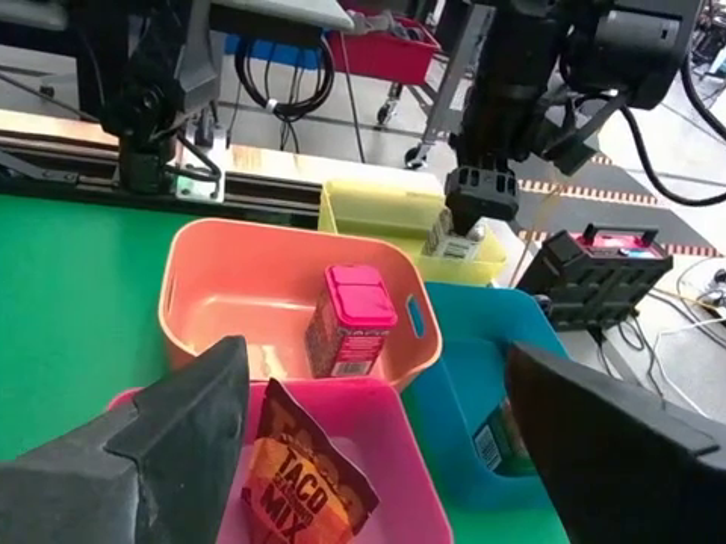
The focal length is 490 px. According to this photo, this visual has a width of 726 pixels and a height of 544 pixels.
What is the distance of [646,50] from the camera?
1.145 feet

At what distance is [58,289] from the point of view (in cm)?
40.8

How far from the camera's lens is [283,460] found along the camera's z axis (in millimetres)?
268

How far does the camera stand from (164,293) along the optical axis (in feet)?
1.087

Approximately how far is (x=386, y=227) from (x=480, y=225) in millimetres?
134

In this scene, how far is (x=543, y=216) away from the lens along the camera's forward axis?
8.654 feet

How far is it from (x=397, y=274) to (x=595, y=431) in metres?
0.374

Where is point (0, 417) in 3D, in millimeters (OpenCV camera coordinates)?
(-244, 98, 314)

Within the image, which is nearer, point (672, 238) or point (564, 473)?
point (564, 473)

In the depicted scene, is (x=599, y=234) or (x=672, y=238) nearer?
(x=599, y=234)

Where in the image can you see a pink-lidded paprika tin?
(348, 319)

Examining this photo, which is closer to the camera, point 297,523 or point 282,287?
point 297,523

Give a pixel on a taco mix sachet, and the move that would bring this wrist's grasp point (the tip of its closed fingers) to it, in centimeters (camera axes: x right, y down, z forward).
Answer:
(310,476), offset (-3.2, 8.9, 14.7)

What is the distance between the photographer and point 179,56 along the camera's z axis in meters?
0.431

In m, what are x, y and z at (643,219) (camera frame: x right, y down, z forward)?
(1.720, -0.320, 3.106)

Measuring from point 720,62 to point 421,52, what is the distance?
412.1 centimetres

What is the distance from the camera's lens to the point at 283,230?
0.430 meters

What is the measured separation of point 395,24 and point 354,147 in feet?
2.138

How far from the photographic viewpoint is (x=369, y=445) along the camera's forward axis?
362 millimetres
